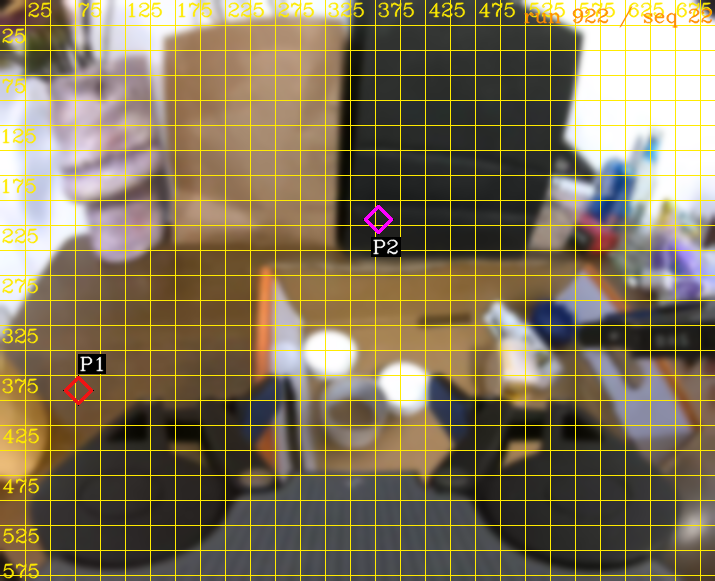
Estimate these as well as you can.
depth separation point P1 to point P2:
0.153 metres.
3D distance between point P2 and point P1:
0.349 metres.
